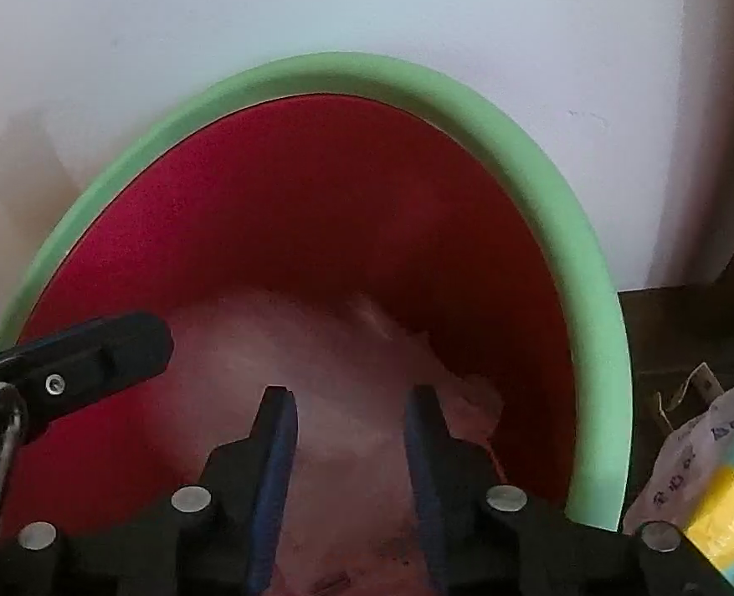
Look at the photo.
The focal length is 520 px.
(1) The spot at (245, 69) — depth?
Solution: 0.242 m.
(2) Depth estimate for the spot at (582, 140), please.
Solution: 0.268 m.
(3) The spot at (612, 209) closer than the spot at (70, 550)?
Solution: No.
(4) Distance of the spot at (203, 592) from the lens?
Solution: 0.069 m.
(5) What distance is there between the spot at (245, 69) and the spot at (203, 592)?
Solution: 0.242 m.
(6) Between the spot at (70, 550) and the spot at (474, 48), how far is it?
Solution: 0.243 m.
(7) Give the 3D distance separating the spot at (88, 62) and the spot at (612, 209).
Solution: 0.346 m.
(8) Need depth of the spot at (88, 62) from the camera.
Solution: 0.236 m.
